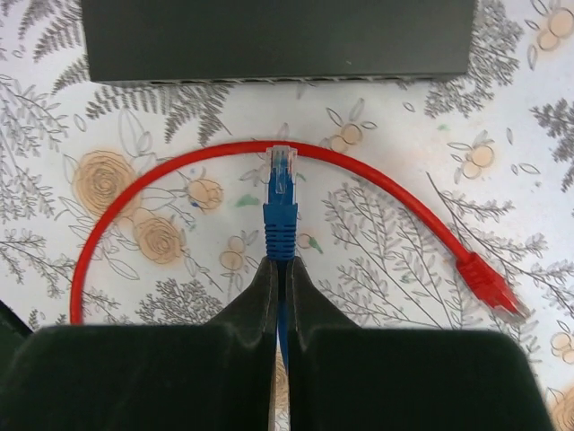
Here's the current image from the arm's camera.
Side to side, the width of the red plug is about 0.015 metres.
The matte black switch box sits 0.145 metres from the camera.
